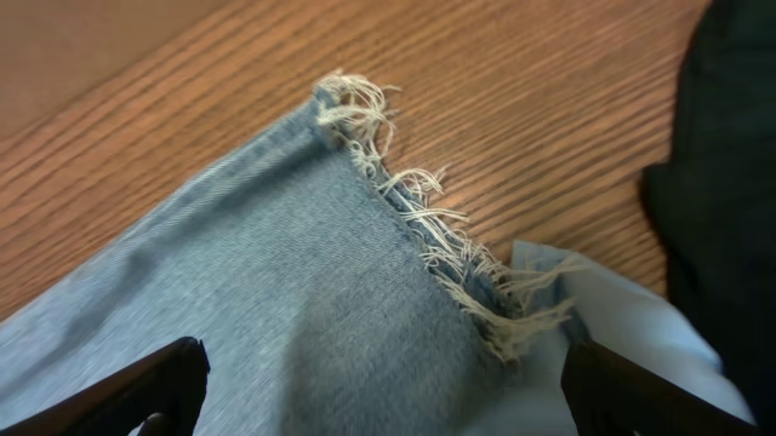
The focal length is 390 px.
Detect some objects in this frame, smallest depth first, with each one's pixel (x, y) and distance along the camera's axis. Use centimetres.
black cloth: [711, 207]; 12.4 cm
blue denim fabric: [314, 305]; 15.3 cm

